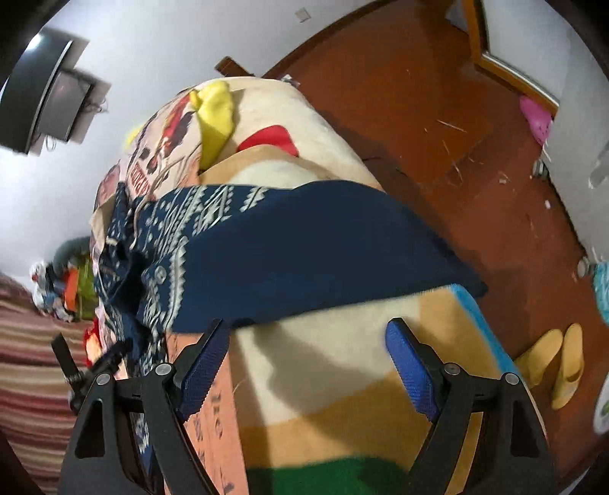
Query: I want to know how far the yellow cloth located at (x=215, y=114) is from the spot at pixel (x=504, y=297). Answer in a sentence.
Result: A straight line from the yellow cloth located at (x=215, y=114) to the spot at pixel (x=504, y=297) would be 78.1 cm long.
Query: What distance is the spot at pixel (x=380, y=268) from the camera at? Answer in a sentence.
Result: The depth of the spot at pixel (x=380, y=268) is 11.5 cm.
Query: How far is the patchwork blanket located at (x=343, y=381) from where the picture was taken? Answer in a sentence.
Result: The distance from the camera to the patchwork blanket located at (x=343, y=381) is 10.1 cm.
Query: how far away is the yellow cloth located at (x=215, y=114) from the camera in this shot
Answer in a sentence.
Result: In this image, the depth of the yellow cloth located at (x=215, y=114) is roughly 30.2 cm.
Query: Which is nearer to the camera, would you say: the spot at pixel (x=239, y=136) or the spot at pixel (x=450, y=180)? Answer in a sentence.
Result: Between the spot at pixel (x=239, y=136) and the spot at pixel (x=450, y=180), the one more in the foreground is the spot at pixel (x=239, y=136).
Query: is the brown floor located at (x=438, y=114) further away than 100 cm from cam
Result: no
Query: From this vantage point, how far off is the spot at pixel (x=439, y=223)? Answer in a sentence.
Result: The spot at pixel (x=439, y=223) has a depth from the camera of 59.7 cm.
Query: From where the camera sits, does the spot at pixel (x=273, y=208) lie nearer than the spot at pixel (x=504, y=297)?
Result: yes
